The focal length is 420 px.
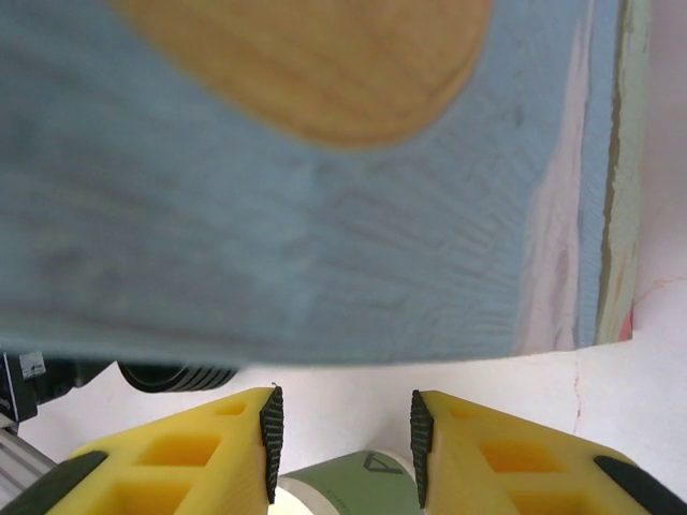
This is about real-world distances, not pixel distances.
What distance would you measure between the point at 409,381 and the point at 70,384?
0.706ft

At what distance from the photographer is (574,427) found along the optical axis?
21.7 cm

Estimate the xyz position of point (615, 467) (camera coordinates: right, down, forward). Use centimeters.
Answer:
(4.0, 3.1, 6.1)

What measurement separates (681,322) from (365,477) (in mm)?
172

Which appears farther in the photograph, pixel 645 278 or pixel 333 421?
pixel 333 421

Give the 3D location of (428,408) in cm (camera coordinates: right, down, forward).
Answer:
(1.7, 2.8, 7.9)

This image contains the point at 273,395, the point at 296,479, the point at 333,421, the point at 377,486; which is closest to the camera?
the point at 273,395

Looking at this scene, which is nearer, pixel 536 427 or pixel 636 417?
pixel 536 427

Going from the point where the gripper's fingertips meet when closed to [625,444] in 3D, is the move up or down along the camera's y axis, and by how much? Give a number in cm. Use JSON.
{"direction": "down", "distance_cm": 5.8}

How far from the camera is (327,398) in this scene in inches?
11.91

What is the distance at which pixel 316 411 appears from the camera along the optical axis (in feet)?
1.01

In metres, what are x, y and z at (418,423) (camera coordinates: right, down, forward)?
(0.016, 0.034, 0.087)

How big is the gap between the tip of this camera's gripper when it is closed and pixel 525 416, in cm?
17.8

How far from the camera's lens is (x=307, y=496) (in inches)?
7.14

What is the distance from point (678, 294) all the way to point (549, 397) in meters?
0.08

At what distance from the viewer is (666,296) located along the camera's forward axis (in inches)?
7.96

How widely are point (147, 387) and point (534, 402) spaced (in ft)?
0.84

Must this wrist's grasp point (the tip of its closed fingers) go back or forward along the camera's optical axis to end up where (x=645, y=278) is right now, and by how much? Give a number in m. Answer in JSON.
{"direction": "forward", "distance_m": 0.114}

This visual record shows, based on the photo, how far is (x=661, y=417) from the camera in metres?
0.20

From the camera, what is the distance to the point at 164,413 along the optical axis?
402 mm

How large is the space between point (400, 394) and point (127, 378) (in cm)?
20.4

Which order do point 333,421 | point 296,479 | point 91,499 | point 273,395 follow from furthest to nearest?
point 333,421
point 296,479
point 273,395
point 91,499

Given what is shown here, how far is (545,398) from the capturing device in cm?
22.6

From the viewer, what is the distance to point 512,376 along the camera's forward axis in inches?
9.31

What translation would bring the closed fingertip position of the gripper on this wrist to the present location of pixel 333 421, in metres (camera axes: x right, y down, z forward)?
(-0.007, 0.082, 0.204)

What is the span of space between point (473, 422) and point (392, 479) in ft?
0.60

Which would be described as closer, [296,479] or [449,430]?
[449,430]
